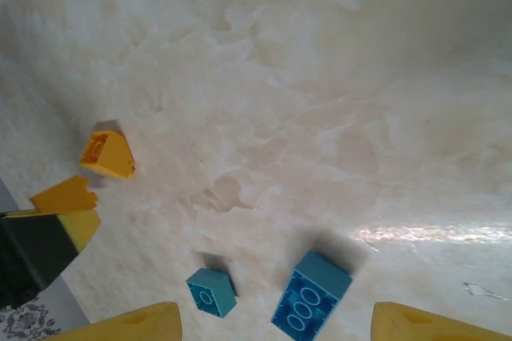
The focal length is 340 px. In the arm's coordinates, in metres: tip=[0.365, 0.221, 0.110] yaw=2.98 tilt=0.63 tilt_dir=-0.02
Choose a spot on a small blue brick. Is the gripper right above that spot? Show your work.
Small blue brick: at (319, 284)
Going straight down, the gripper lands at: (393, 180)
Error right in the picture ≈ -0.024 m
Error up in the picture ≈ -0.065 m
Picture right, in the arm's axes = (cos(yaw), sin(yaw)) = (cos(2.98), sin(2.98)) = (-0.987, 0.161)
Picture up, in the arm's axes = (-sin(yaw), cos(yaw)) = (-0.161, -0.987)
Move = error right × picture right + error up × picture up = -0.024 × (-0.987, 0.161) + (-0.065) × (-0.161, -0.987) = (0.034, 0.060) m
Goal = tip + move = (0.365, 0.221) + (0.034, 0.060) = (0.399, 0.281) m
Length of the move = √(0.034² + 0.060²) = 0.069 m
Lined up (within 0.02 m)? 0.069 ≥ 0.02, so no
